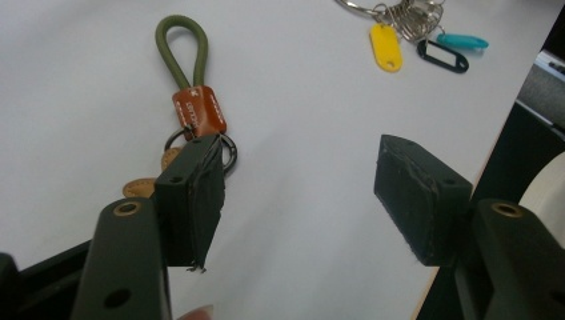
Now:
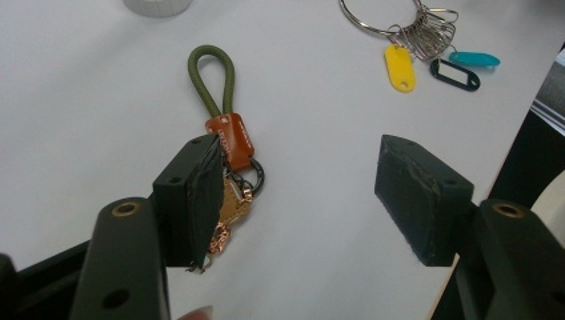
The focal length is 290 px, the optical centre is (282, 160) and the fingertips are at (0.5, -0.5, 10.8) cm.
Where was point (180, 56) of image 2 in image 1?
[148, 27]
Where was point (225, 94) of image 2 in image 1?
[197, 66]
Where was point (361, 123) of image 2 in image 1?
[346, 104]
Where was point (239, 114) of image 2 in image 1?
[211, 87]
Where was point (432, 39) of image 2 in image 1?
[419, 19]
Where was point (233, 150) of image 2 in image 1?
[203, 124]
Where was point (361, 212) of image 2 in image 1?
[356, 208]
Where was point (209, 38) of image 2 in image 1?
[181, 9]
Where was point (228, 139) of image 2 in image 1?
[198, 114]
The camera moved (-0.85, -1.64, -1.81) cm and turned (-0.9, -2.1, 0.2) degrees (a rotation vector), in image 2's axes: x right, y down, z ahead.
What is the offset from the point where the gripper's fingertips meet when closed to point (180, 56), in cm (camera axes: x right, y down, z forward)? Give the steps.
In image 1: (148, 27)
Lens distortion: small
With the camera's turn undone = (148, 27) rotated by (0.9, 2.1, -0.2) degrees = (159, 24)
Shift in y = 24 - 56 = -32 px
Pixels from centre = 24 - 160 = -136 px
Depth = (focal length * move down - pixels from centre * move ahead) / shift = (290 * (-1.64) - (-136) * (-1.81)) / (-32) = (-475.6 - 246.16) / (-32) = -721.76 / (-32) = 22.6 cm
Right of the camera = (x - centre x) * depth / focal length = (180 - 282) * 22.6 / 290 = -7.9 cm
Down from the camera = (y - centre y) * depth / focal length = (56 - 160) * 22.6 / 290 = -8.1 cm
From the fingertips = (right, down, depth) - fingertips = (-7.9, -8.1, 22.6) - (0.5, -0.5, 10.8) = (-8.4, -7.6, 11.8) cm
Would the fingertips close on that exact spot? no
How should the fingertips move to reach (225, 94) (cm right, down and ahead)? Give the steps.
In image 1: (197, 66)
Lens distortion: small
With the camera's turn undone = (197, 66) rotated by (0.9, 2.1, -0.2) degrees = (208, 62)
Shift in y = 62 - 94 = -32 px
Pixels from centre = 62 - 160 = -98 px
Depth = (focal length * move down - pixels from centre * move ahead) / shift = (290 * (-1.64) - (-98) * (-1.81)) / (-32) = (-475.6 - 177.38) / (-32) = -652.98 / (-32) = 20.4 cm
Right of the camera = (x - centre x) * depth / focal length = (225 - 282) * 20.4 / 290 = -4.0 cm
Down from the camera = (y - centre y) * depth / focal length = (94 - 160) * 20.4 / 290 = -4.6 cm
From the fingertips = (right, down, depth) - fingertips = (-4.0, -4.6, 20.4) - (0.5, -0.5, 10.8) = (-4.5, -4.1, 9.6) cm
Would the fingertips close on that exact spot? no
